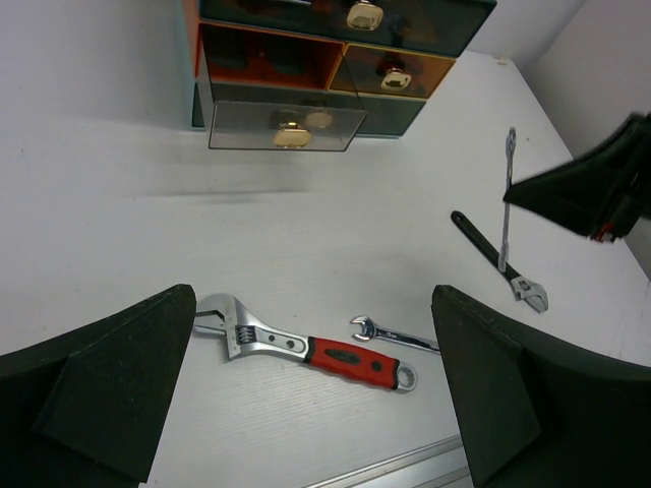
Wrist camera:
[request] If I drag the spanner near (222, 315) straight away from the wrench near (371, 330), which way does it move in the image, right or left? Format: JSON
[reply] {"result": "left"}
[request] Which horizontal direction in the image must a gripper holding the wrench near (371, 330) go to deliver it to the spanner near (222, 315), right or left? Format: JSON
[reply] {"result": "left"}
